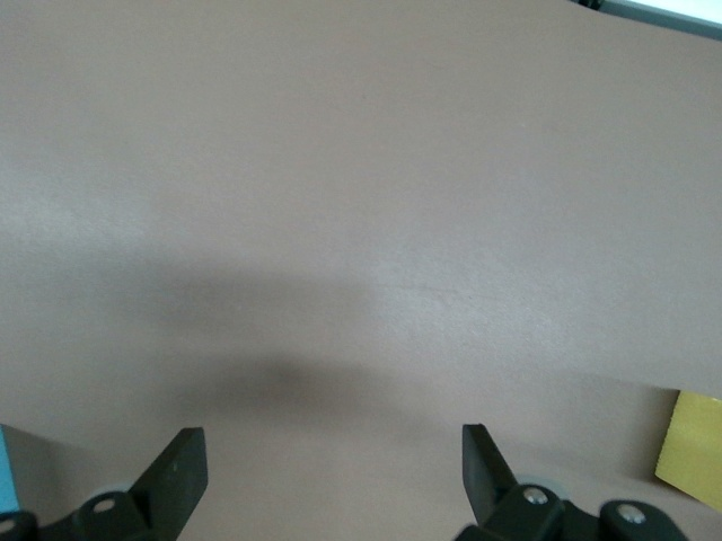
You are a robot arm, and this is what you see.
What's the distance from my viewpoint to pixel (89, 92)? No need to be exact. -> 28 cm.
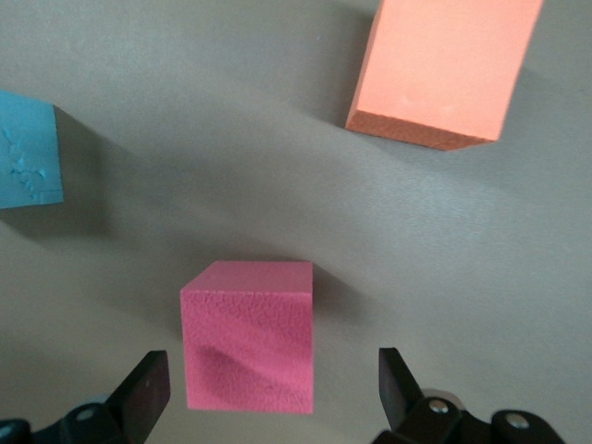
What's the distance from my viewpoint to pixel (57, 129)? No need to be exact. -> 21 cm.
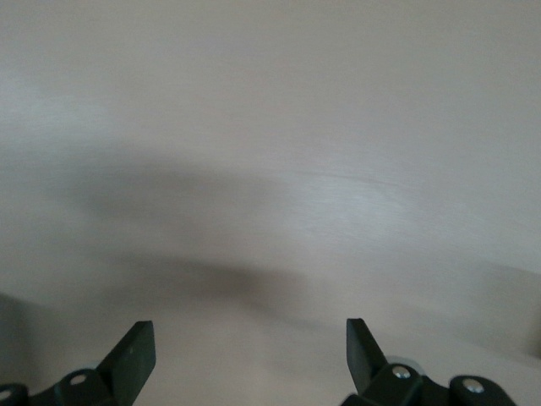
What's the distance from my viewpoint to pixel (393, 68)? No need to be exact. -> 23 cm.
